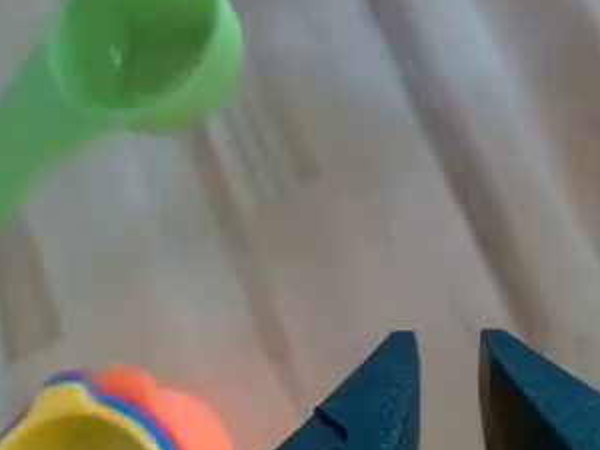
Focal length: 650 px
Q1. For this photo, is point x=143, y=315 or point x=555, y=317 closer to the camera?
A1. point x=555, y=317

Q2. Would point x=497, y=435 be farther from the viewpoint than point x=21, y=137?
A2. no

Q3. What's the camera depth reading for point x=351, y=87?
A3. 11.4 inches

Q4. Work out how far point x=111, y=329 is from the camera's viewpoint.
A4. 11.8 inches

